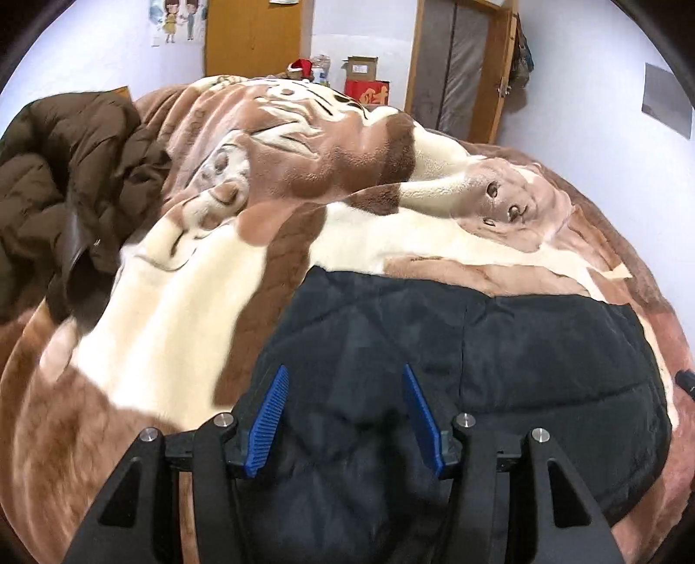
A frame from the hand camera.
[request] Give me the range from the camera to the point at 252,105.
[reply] Its depth is about 39.7 centimetres.
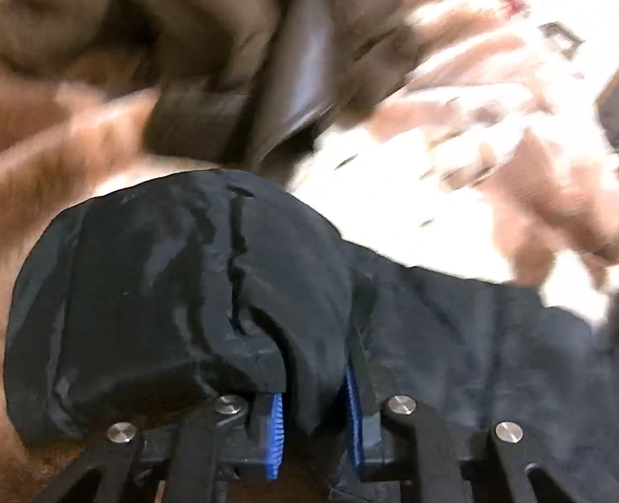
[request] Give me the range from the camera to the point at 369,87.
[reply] Its depth is about 32.0 centimetres.
